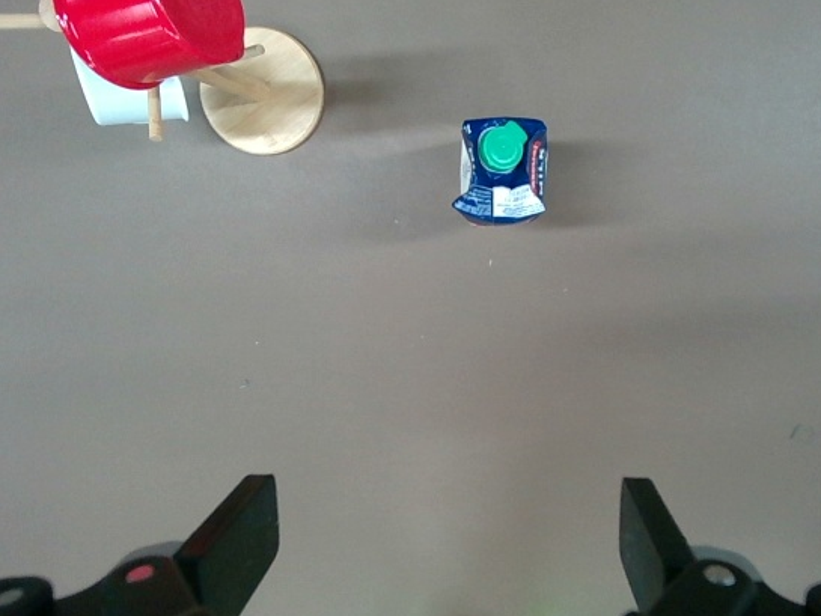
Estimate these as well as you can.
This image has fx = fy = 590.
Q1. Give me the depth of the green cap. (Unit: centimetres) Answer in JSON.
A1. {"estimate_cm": 41.8}

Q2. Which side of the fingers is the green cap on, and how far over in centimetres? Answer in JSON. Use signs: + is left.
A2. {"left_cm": -2.2}

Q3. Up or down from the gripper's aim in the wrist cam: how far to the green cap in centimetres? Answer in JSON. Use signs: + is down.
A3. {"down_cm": -14.7}

